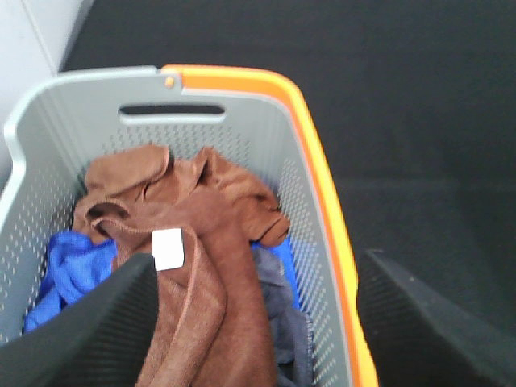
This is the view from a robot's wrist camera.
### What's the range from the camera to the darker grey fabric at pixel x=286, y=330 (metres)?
Approximately 0.353 m.

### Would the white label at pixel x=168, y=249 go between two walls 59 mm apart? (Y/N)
Y.

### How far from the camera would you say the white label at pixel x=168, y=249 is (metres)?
Approximately 0.350 m.

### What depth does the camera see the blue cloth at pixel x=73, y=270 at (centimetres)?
Approximately 36.9 cm.

